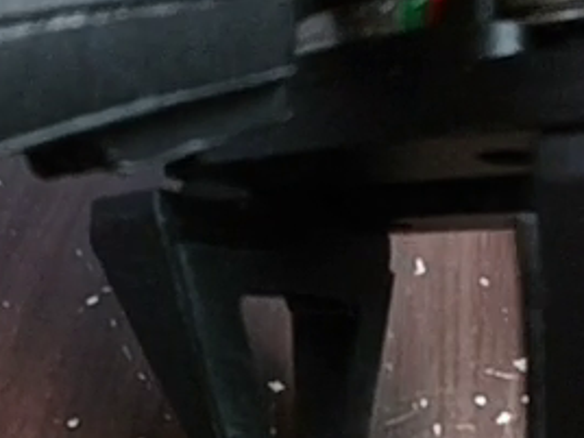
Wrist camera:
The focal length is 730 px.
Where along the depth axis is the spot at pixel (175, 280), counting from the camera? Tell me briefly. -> It's roughly 10.6 cm from the lens.
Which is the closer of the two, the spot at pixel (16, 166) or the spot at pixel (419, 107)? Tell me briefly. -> The spot at pixel (419, 107) is closer.
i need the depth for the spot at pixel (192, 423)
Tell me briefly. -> Close to 11.0 cm.
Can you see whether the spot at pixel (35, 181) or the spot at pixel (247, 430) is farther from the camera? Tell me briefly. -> the spot at pixel (35, 181)
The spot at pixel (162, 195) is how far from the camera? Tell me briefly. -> The spot at pixel (162, 195) sits about 10.6 cm away.
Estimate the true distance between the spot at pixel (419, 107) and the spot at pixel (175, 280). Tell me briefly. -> Best guess: 4.4 cm.
